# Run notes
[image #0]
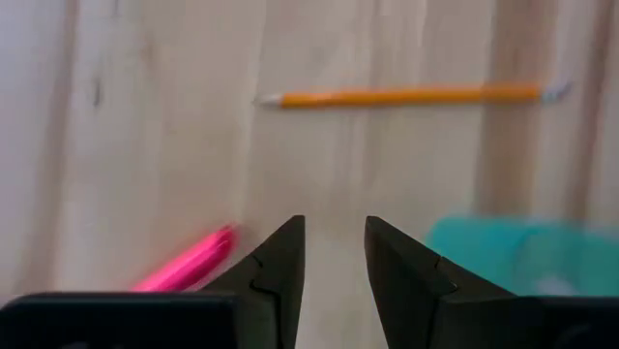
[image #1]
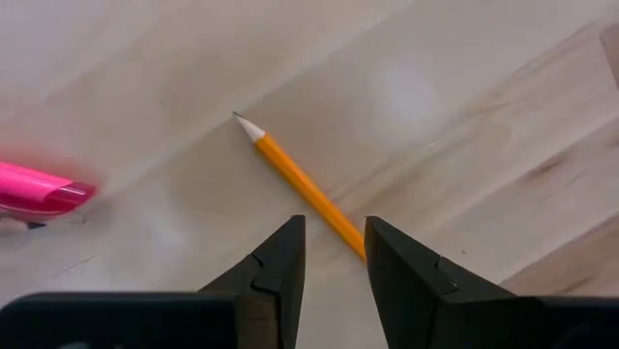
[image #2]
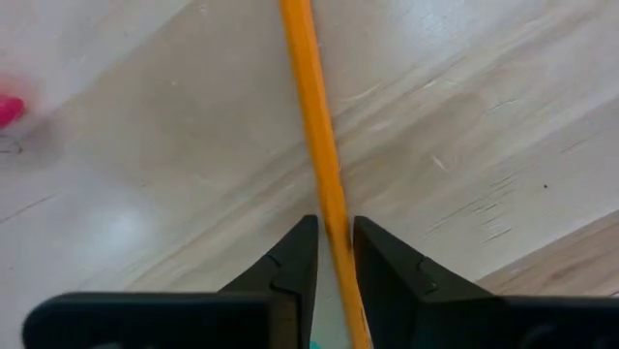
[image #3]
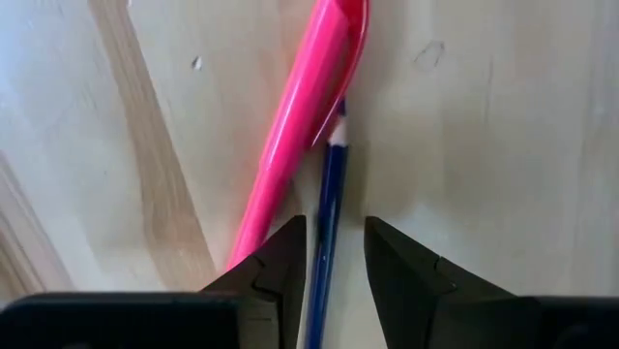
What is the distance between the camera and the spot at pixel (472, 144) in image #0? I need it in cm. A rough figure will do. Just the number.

19

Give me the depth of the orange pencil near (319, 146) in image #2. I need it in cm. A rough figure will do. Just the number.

9

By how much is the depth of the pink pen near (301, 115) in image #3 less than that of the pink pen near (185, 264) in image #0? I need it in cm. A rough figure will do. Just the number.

6

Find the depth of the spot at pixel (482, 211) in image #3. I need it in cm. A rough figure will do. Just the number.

11

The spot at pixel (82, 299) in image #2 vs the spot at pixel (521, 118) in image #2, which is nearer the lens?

spot at pixel (82, 299) in image #2

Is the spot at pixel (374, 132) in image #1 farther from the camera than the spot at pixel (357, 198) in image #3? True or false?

true

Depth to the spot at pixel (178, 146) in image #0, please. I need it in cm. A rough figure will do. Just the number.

16

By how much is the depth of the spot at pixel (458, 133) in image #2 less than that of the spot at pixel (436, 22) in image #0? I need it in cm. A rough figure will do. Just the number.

8

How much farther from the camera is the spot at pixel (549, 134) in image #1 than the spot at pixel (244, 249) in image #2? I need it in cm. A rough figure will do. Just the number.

3

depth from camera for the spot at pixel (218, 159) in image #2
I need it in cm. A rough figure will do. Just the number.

10

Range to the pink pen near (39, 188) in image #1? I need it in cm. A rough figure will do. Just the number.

12

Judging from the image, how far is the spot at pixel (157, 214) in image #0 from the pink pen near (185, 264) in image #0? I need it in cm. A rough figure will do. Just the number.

3

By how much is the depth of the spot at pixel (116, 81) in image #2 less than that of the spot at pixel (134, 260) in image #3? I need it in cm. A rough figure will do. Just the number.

3

